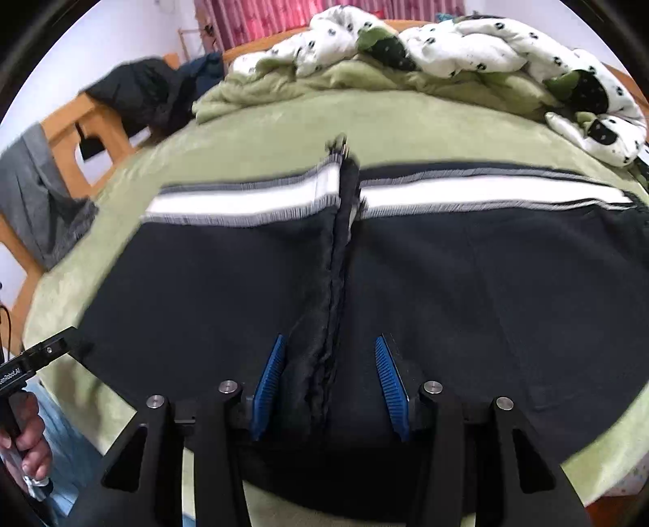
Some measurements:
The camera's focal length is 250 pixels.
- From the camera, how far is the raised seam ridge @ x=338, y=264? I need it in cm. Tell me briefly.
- Relative to the camera, the raised seam ridge @ x=338, y=264 sits at a depth of 17.8 cm.
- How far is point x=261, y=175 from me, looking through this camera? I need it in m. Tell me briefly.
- The camera sees point x=261, y=175 at a depth of 0.318 m.
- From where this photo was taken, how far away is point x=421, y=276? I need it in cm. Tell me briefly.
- From the viewpoint of this photo, point x=421, y=276 is 16.3 cm away.
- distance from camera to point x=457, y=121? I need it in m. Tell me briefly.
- Relative to the camera, point x=457, y=121 sits at a depth of 0.362 m.
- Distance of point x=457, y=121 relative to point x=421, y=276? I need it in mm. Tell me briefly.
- The straight-line distance between point x=421, y=276 and point x=457, y=121 is 398 mm.
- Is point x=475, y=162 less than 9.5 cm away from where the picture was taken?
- No.
